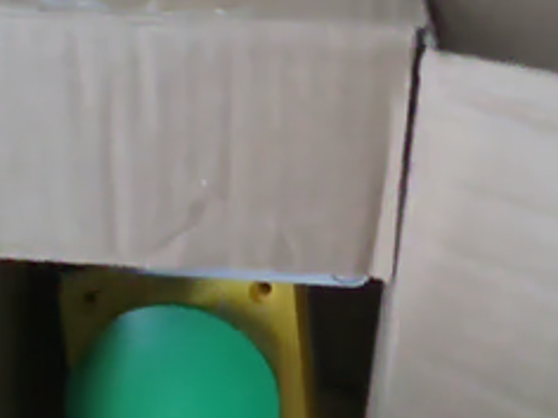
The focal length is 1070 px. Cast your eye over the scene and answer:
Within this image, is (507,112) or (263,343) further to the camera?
(263,343)

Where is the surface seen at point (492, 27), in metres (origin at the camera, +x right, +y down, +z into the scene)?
(0.068, -0.058, 0.338)

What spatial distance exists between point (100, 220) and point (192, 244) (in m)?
0.02

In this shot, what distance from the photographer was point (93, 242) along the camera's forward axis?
8.91 inches

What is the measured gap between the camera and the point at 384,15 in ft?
0.71

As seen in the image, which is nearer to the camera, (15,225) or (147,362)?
(15,225)

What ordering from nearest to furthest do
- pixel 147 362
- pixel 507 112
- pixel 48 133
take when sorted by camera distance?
pixel 507 112 → pixel 48 133 → pixel 147 362

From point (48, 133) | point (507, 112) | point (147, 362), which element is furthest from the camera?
point (147, 362)

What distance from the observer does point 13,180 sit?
224 millimetres

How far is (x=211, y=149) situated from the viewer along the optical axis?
217 millimetres

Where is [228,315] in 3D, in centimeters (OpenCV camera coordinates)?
(-1.4, 2.9, 29.4)

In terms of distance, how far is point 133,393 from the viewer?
11.22 inches

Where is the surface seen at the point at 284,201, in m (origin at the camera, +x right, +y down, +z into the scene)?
(0.001, -0.001, 0.220)

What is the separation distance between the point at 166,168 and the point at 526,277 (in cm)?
7.5

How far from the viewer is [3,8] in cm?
21.3

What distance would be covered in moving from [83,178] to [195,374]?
0.08 m

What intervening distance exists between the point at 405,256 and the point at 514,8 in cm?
14.5

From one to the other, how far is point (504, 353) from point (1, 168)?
10.9cm

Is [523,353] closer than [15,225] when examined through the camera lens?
Yes

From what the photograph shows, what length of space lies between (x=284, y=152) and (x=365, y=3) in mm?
40

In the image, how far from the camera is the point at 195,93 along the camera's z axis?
0.699ft

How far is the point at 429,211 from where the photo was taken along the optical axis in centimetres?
21.3

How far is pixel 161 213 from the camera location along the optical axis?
0.22m
